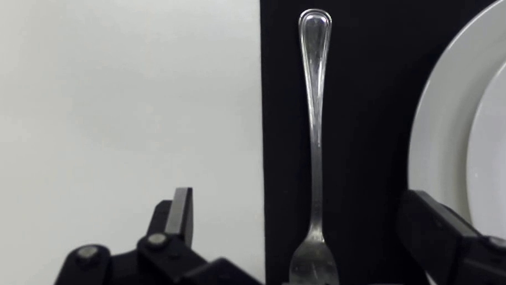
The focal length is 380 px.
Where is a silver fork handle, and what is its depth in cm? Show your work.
Location: (315, 20)
Edges: (315, 9), (315, 229)
Apparent span = 229 - 9 = 220 px
Real span: about 12.0 cm
Distance = focal length * real span / apparent span = 380 * 12.0 / 220 = 20.7 cm
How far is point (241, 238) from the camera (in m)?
0.193
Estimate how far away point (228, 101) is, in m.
0.203
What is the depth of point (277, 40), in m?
0.209
